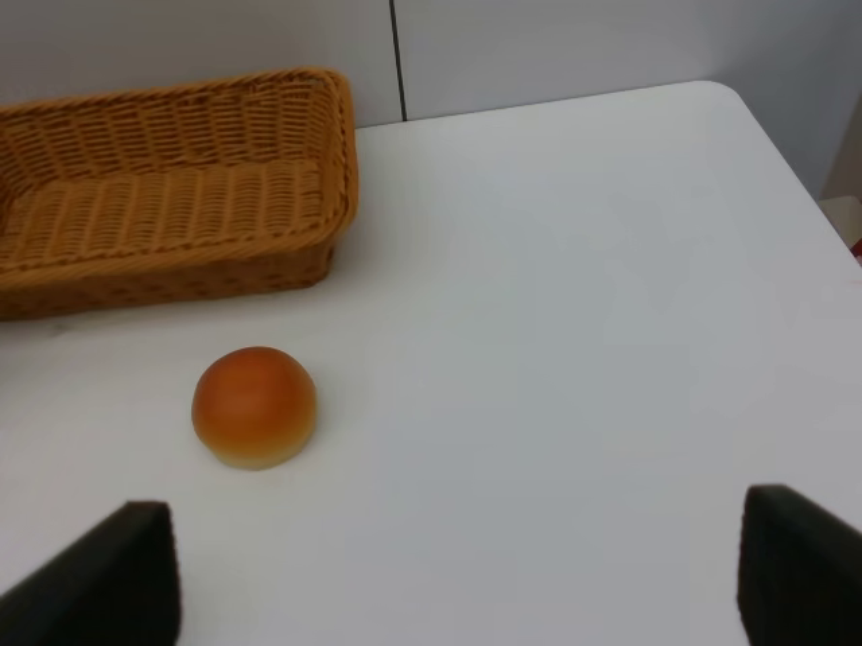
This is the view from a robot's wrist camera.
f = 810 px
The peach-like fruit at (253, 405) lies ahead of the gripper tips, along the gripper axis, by 27.6 cm.
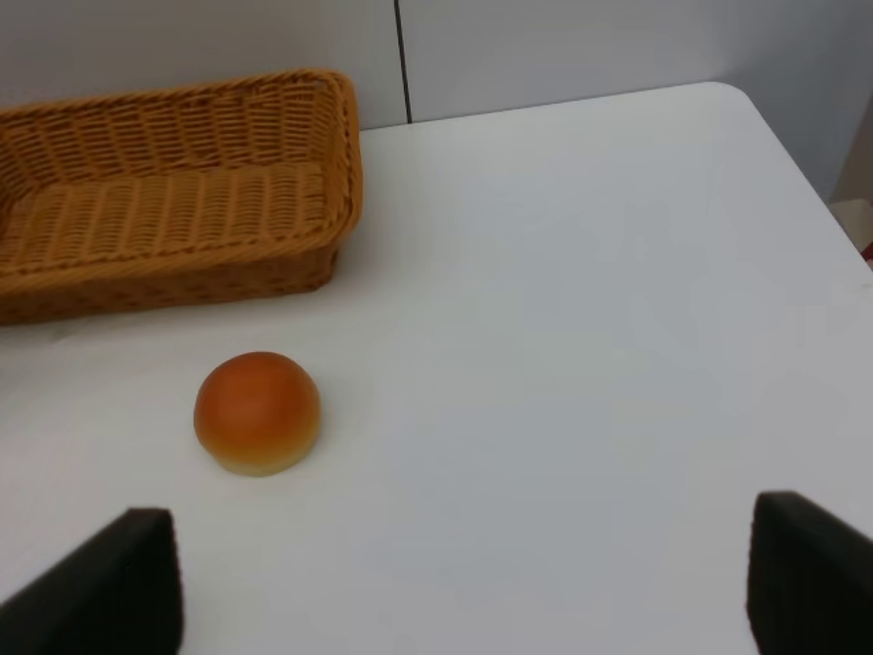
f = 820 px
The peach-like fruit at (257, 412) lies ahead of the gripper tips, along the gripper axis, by 27.6 cm.
